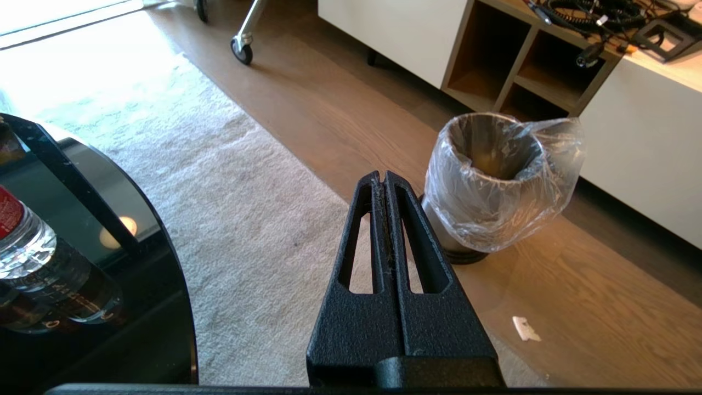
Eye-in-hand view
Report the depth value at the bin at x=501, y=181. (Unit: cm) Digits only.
64.4

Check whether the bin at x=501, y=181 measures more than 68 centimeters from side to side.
No

